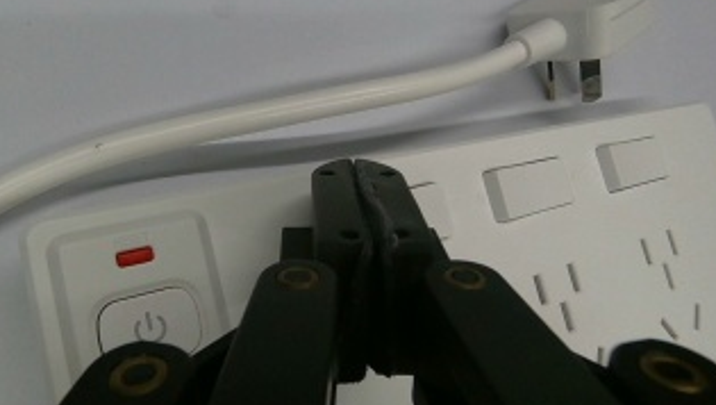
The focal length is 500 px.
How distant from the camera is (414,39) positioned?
0.533ft

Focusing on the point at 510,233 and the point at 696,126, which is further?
the point at 696,126

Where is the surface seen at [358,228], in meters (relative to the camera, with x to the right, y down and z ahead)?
(0.000, 0.004, 0.081)

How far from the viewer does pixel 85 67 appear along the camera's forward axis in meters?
0.117

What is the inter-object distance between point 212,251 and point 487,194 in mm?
73

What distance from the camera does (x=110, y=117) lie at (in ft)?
0.387

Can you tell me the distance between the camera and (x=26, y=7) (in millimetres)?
114

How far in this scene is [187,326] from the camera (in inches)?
3.63

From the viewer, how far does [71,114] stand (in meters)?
0.114

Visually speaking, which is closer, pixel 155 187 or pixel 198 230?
pixel 198 230

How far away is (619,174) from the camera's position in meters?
0.154

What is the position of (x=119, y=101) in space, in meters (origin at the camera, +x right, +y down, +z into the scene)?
(-0.060, -0.025, 0.119)

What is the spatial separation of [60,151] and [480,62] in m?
0.113

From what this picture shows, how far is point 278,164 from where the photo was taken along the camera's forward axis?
0.447 feet

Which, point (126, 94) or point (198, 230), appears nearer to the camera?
point (198, 230)

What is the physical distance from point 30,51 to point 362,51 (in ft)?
0.297

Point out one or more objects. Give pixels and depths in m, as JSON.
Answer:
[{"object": "plug", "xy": [587, 19], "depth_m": 0.151}]
